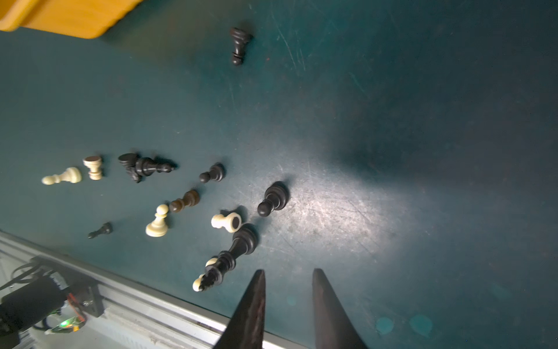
Q1. Distance of the spot at (x=375, y=171) from the lens?
A1. Roughly 14.7 cm from the viewpoint.

Q2. distance camera the spot at (x=359, y=304)
A2. 17.6 cm or so.

Q3. Does the spot at (x=409, y=71) appear deeper in the image than the spot at (x=410, y=330)?
A3. No

Q4. Checking: how far is the spot at (x=239, y=230) from my camera right now?
A4. The depth is 19.4 cm.

